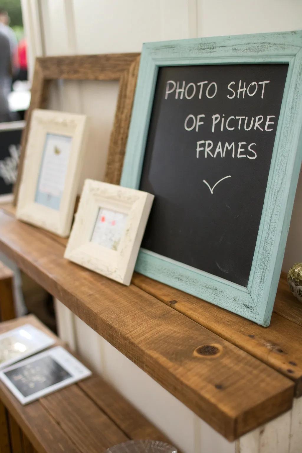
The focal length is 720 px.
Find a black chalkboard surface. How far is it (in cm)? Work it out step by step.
Location: (210, 165)
Endpoints: (199, 268), (223, 65)
Size in pixels = √((223 − 199)² + (268 − 65)²) = 204 px
Physical size ≈ 34.0 cm
Depth = focal length × physical size / size in pixels = 720 × 34.0 / 204 = 120.0 cm
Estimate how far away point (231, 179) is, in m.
1.168
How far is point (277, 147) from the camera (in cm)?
110.5
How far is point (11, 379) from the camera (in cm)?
161.9
